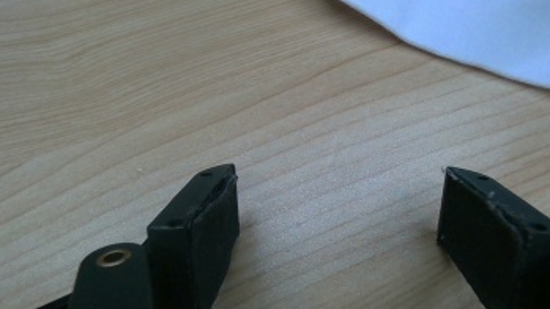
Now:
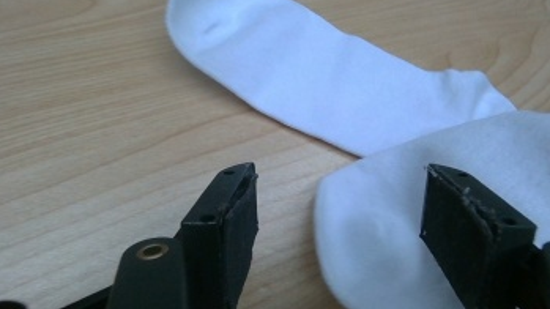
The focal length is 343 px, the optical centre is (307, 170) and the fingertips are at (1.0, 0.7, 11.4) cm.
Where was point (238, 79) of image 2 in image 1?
[385, 9]
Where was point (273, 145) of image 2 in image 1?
[427, 77]
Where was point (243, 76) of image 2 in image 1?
[389, 5]
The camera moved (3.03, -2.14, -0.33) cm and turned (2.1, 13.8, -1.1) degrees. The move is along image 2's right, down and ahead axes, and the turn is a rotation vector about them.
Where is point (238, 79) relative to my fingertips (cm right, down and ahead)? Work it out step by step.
Match in image 1: (385, 9)
Lens distortion: small
Corrected for the turn = (385, 9) rotated by (-2.1, -13.8, 1.1) degrees = (303, 29)
Disparity in x = 303 - 238 = 65 px
Pixels from centre = 303 - 307 = -4 px
Depth = (focal length × move right - pixels from centre × move ahead) / disparity = (343 × 3.03 - (-4) × (-0.33)) / 65 = (1039.29 - 1.32) / 65 = 1037.97 / 65 = 16.0 cm
Right of the camera = (x - centre x) × depth / focal length = (238 - 307) × 16.0 / 343 = -3.2 cm
Down from the camera = (y - centre y) × depth / focal length = (79 - 170) × 16.0 / 343 = -4.2 cm
Offset = (right, down, depth) - fingertips = (-3.2, -4.2, 16.0) - (1.0, 0.7, 11.4) = (-4.2, -4.9, 4.6) cm
If I closed now, would that point be between the fingertips? no
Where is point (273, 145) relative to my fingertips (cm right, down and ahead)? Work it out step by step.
Match in image 1: (427, 77)
Lens distortion: small
Corrected for the turn = (427, 77) rotated by (-2.1, -13.8, 1.1) degrees = (341, 96)
Disparity in x = 341 - 273 = 68 px
Pixels from centre = 341 - 307 = 34 px
Depth = (focal length × move right - pixels from centre × move ahead) / disparity = (343 × 3.03 - 34 × (-0.33)) / 68 = (1039.29 - (-11.22)) / 68 = 1050.51 / 68 = 15.4 cm
Right of the camera = (x - centre x) × depth / focal length = (273 - 307) × 15.4 / 343 = -1.5 cm
Down from the camera = (y - centre y) × depth / focal length = (145 - 170) × 15.4 / 343 = -1.1 cm
Offset = (right, down, depth) - fingertips = (-1.5, -1.1, 15.4) - (1.0, 0.7, 11.4) = (-2.5, -1.8, 4.0) cm
If I closed now, would that point be between the fingertips? no
